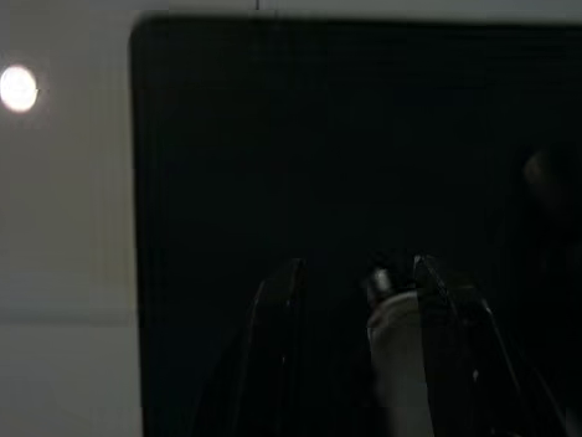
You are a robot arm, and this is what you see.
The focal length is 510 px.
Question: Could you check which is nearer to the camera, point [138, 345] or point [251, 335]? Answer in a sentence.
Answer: Point [251, 335] is closer.

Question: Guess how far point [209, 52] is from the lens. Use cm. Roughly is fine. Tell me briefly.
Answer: Roughly 59cm from the viewpoint.

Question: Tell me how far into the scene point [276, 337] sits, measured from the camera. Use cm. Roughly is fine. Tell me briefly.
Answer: Somewhere near 8cm.

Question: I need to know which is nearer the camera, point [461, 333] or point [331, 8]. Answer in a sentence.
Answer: That would be point [461, 333].

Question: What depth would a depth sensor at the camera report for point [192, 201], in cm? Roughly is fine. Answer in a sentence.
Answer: That's 59cm.

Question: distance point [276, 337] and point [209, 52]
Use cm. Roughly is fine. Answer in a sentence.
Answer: The distance is about 56cm.

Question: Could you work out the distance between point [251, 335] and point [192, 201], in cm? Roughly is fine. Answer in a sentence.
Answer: I'd say 53cm.

